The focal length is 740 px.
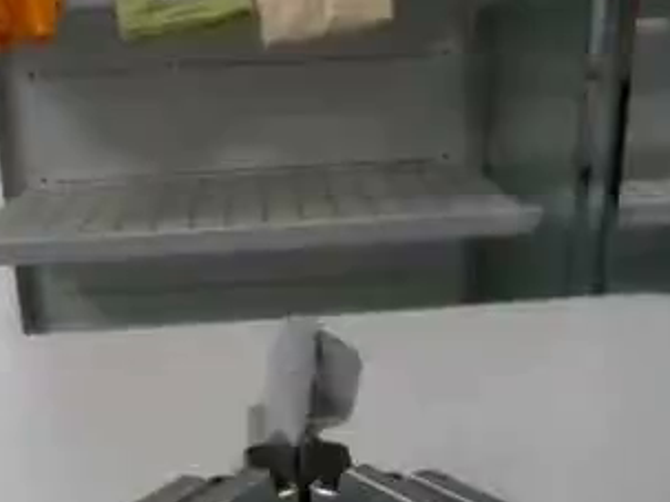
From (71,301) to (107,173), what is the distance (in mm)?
276

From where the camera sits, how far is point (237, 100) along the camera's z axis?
4.705ft

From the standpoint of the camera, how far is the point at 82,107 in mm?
1405

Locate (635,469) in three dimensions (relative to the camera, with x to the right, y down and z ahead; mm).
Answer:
(156, 114, 387)

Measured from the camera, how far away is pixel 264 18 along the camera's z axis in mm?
1022

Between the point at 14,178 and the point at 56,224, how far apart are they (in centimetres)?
33.2

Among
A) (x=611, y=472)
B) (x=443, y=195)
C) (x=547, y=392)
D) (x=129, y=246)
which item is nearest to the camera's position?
(x=611, y=472)

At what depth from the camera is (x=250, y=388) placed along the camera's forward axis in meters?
0.483

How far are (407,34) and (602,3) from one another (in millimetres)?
503

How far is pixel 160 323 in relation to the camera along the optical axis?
4.938 ft

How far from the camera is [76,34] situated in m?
1.365

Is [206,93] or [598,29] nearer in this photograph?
[598,29]

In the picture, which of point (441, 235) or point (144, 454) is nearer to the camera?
point (144, 454)

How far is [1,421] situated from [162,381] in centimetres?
10.7

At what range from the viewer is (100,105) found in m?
1.407

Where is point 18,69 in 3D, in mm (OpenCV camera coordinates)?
(-604, -345, 1374)

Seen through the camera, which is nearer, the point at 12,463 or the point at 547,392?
the point at 12,463

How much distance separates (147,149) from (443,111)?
0.588 meters

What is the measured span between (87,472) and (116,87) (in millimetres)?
1141

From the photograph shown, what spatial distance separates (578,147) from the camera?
105.8 centimetres

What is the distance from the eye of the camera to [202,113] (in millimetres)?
1434

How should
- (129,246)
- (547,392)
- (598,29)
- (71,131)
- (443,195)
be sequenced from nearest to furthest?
(547,392) → (598,29) → (129,246) → (443,195) → (71,131)

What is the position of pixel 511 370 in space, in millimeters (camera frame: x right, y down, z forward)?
(119, 81, 502)
